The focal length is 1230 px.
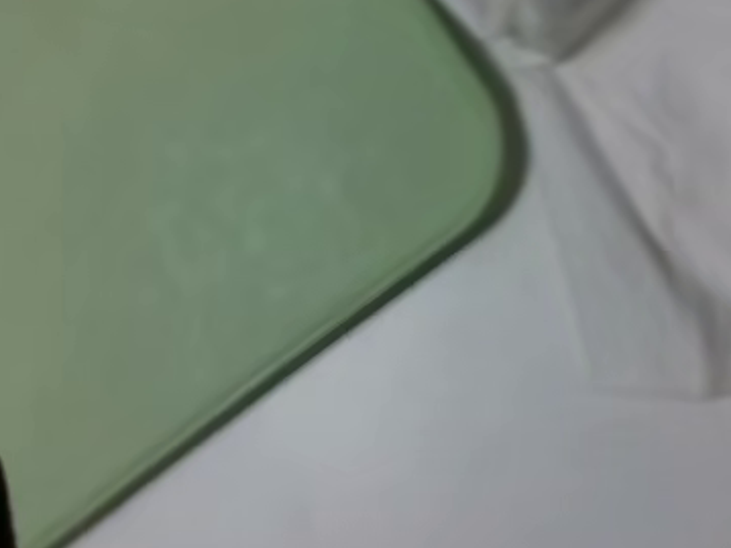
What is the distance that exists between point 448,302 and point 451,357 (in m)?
0.019

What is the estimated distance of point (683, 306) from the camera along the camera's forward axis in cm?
40.0

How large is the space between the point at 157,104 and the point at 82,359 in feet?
0.318

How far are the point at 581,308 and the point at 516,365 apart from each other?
2.9cm

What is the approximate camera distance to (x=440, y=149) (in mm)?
423

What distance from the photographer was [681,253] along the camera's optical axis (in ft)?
1.312

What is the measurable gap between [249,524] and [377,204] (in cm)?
12.1

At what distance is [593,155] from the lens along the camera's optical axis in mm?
409

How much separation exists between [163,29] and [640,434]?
0.222 metres

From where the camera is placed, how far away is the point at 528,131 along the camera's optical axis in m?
0.414

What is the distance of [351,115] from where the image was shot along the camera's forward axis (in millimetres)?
432

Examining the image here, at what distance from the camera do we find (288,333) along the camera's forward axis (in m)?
0.436

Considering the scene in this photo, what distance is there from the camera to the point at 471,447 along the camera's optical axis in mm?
419

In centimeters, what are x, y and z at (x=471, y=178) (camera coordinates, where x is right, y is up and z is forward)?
(3.6, 3.3, 41.9)

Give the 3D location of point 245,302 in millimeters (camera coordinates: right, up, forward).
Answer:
(-43, -10, 442)

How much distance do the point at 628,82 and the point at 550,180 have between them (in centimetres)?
4.1

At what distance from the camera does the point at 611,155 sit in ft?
1.335

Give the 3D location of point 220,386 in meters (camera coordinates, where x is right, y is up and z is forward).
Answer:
(-0.051, -0.040, 0.444)
